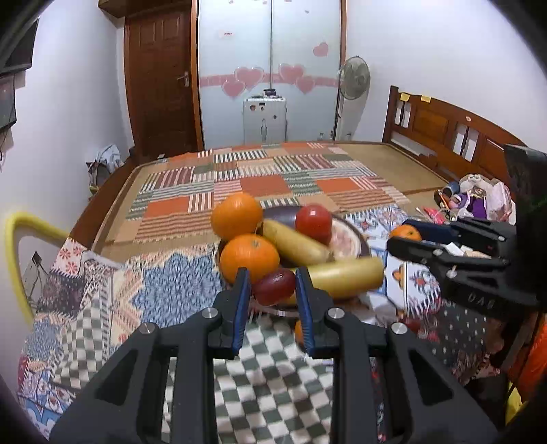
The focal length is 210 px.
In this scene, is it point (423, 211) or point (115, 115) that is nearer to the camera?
point (423, 211)

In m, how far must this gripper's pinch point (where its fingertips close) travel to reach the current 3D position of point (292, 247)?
0.109

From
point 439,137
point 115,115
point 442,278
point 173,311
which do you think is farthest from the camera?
point 115,115

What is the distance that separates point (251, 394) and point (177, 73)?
106.82 inches

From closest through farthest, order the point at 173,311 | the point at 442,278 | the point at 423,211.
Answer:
the point at 442,278, the point at 173,311, the point at 423,211

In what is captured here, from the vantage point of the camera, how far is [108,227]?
1.977 ft

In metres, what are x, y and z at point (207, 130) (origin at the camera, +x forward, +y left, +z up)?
(1.833, 0.650, 0.873)

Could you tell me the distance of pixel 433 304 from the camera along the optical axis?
0.200 m

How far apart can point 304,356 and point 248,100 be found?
1714 mm

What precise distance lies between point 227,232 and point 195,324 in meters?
0.172

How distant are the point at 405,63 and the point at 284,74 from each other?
3.744ft

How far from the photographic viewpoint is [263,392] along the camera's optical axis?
0.139 m

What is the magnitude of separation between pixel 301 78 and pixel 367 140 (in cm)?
90.5

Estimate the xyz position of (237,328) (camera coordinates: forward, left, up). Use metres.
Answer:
(0.073, 0.014, -0.042)

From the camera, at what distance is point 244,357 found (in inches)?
6.59

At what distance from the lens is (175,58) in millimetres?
1668

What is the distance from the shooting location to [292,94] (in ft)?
5.973

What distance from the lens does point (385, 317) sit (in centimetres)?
19.4

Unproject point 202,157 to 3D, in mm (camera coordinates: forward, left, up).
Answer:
(1094, 405, 353)

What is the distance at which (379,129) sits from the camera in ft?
5.161

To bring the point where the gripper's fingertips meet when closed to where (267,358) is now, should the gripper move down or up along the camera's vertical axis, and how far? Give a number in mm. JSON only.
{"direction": "down", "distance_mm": 96}

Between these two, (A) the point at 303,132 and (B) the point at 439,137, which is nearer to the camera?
(B) the point at 439,137

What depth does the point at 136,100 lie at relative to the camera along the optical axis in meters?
1.806

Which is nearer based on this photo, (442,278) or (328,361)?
(442,278)

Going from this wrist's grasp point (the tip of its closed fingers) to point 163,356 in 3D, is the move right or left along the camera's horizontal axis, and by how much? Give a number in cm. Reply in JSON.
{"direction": "left", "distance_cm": 4.1}

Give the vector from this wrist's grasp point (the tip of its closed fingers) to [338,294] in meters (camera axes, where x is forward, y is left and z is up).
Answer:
(0.052, -0.061, -0.035)

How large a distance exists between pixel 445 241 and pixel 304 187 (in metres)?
0.688
